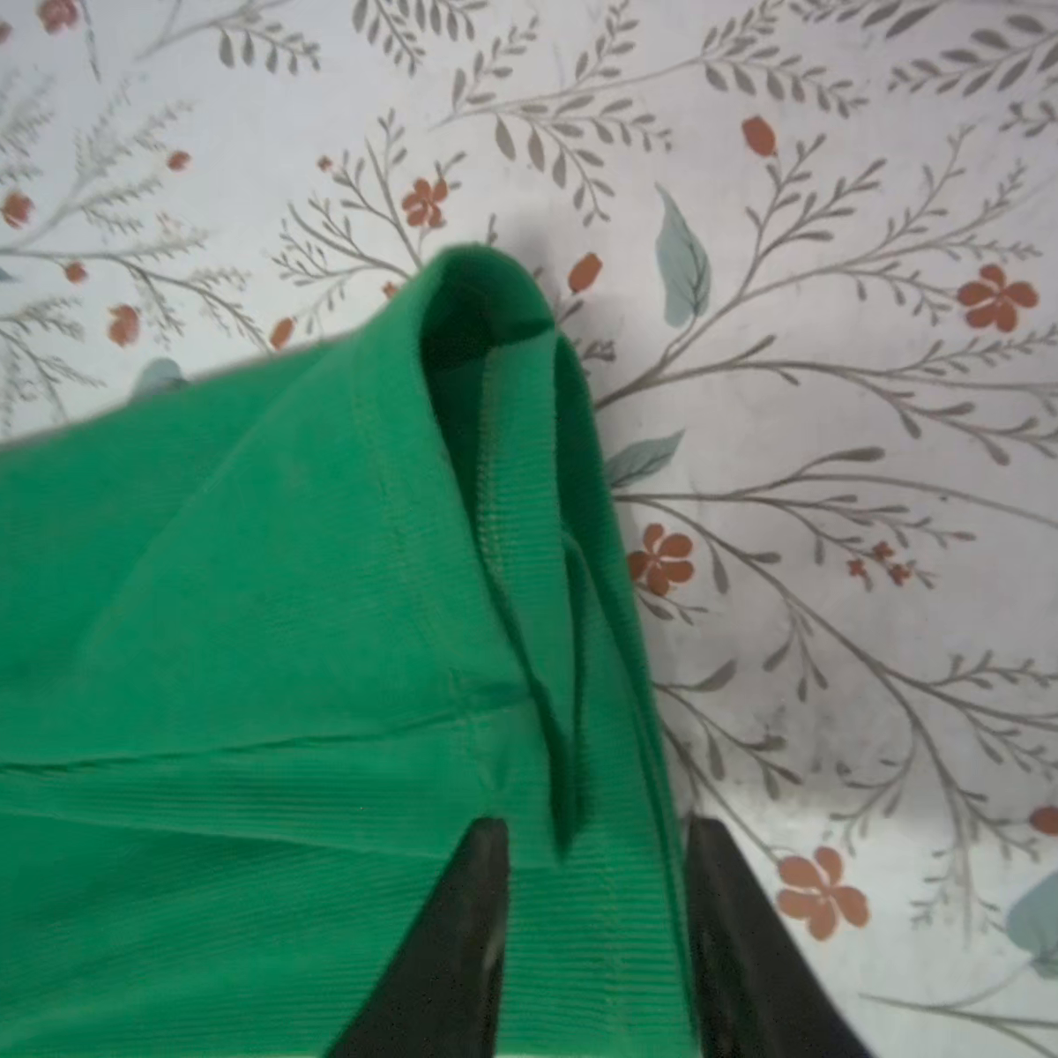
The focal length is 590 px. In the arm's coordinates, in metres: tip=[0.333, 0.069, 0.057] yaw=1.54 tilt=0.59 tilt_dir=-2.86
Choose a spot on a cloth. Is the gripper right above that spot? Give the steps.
Cloth: pixel (124, 642)
Spot straight below the gripper: (625, 779)
Error right in the picture ≈ -0.125 m
Error up in the picture ≈ 0.026 m
Picture right, in the arm's axes = (cos(yaw), sin(yaw)) = (cos(1.54), sin(1.54)) = (0.031, 1.000)
Picture up, in the arm's axes = (-sin(yaw), cos(yaw)) = (-1.000, 0.031)
Move = error right × picture right + error up × picture up = -0.125 × (0.031, 1.000) + 0.026 × (-1.000, 0.031) = (-0.030, -0.124) m
New position = tip + move = (0.333, 0.069) + (-0.030, -0.124) = (0.303, -0.055) m
Distance to move = √((-0.030)² + (-0.124)²) = 0.128 m
Lined up (within 0.02 m)? 0.128 ≥ 0.02, so no
